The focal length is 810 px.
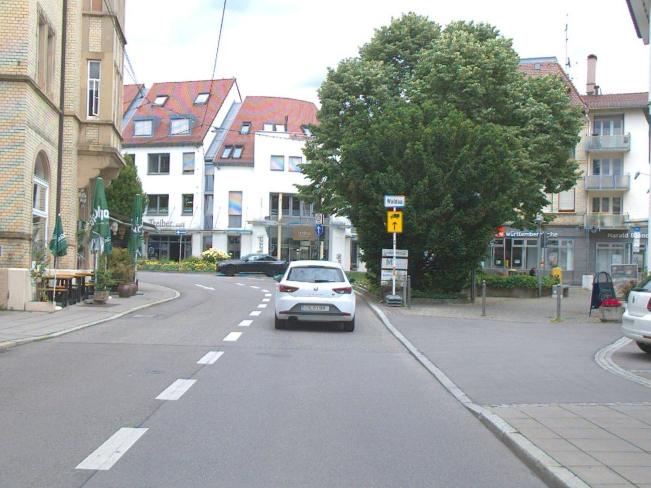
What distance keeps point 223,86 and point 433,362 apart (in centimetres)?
6118

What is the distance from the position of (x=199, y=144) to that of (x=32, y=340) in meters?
52.5

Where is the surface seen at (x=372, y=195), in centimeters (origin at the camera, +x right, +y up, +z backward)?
(145, 143, -2507)

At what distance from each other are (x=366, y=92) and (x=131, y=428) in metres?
35.9

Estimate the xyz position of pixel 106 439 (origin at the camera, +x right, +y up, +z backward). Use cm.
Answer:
(-183, -156, -669)

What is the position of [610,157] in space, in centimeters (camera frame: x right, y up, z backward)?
(1974, 575, -5717)

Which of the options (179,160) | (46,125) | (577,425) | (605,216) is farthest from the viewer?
(179,160)

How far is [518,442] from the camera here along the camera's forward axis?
275 inches

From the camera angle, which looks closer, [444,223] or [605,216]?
[444,223]

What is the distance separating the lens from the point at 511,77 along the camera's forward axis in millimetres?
38488

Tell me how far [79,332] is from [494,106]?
2942 centimetres

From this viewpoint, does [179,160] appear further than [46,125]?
Yes

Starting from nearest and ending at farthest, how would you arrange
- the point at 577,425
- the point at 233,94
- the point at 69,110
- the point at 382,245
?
the point at 577,425 < the point at 69,110 < the point at 382,245 < the point at 233,94

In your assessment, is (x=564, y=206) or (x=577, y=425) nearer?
(x=577, y=425)

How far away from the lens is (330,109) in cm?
4118

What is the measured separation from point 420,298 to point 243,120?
45362mm

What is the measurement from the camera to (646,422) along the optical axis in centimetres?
773

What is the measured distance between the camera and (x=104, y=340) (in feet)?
47.8

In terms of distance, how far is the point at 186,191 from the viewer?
215 feet

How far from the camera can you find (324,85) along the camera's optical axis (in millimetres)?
43850

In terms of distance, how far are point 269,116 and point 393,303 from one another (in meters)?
47.2

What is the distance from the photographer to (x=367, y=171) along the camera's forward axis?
2605cm

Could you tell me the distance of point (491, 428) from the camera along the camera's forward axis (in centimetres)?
780
